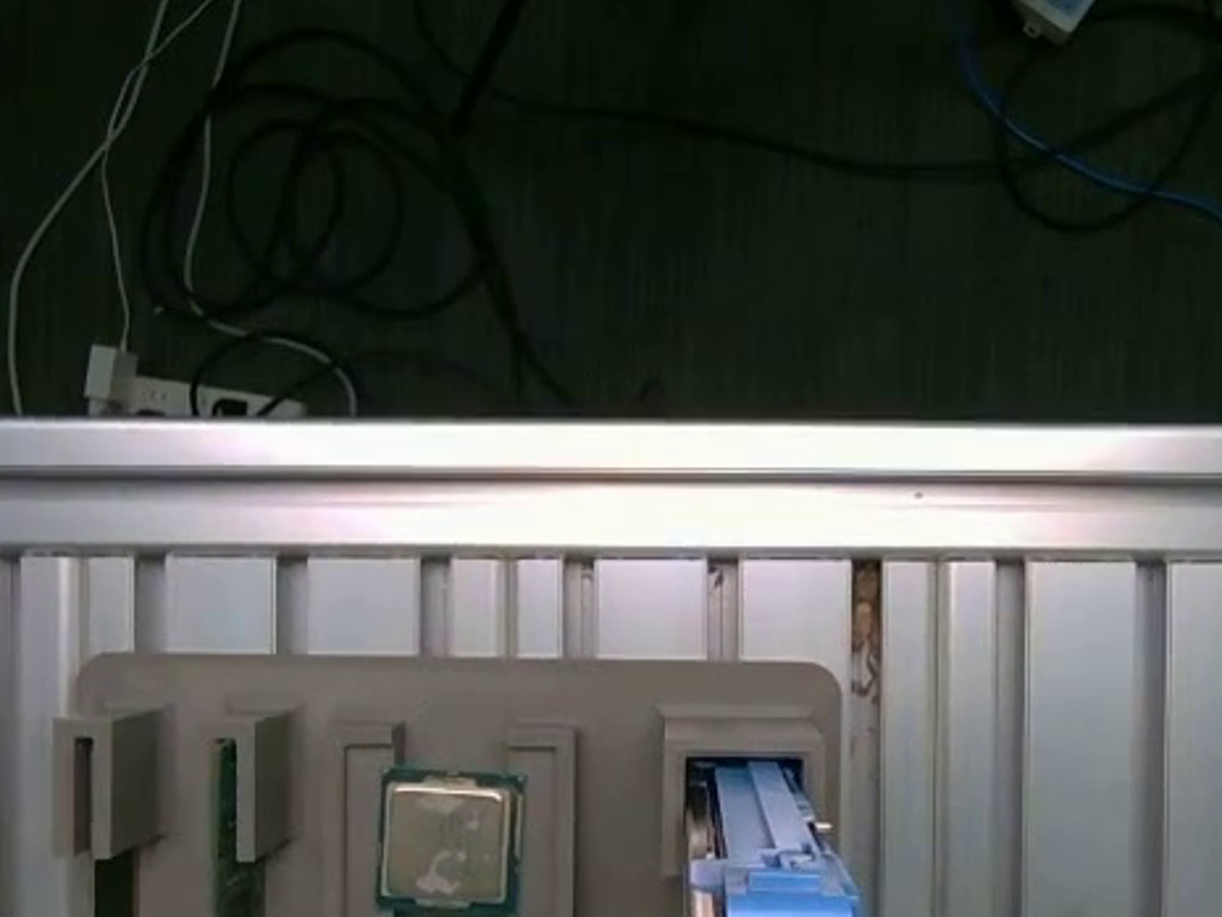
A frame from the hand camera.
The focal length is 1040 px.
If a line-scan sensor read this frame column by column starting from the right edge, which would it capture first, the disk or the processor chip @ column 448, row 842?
the disk
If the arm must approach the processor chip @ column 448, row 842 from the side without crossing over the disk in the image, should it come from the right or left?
left
